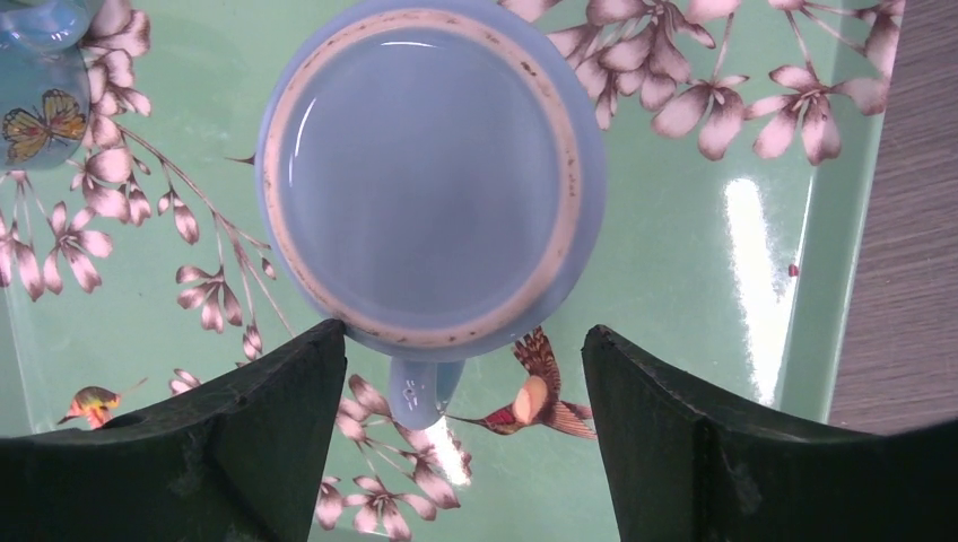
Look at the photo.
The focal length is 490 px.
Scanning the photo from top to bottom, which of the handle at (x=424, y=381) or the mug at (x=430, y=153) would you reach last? the handle
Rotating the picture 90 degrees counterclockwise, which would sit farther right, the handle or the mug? the handle
